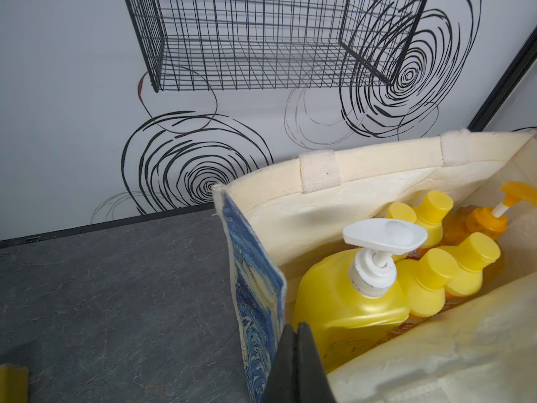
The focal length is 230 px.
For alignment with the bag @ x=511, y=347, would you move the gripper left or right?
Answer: right
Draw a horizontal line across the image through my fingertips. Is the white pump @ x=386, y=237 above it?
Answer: Yes.
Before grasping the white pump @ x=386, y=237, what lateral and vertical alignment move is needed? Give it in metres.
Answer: 0.060 to the right and 0.002 up
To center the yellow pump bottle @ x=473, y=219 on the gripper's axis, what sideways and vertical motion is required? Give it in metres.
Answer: 0.207 to the right and 0.045 down
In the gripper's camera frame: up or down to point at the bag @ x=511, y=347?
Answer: down
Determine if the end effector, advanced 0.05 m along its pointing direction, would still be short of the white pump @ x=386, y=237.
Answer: Yes.
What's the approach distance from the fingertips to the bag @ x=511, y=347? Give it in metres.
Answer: 0.046
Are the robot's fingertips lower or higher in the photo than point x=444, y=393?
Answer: Higher.
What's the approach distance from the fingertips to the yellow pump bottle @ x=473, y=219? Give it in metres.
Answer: 0.164
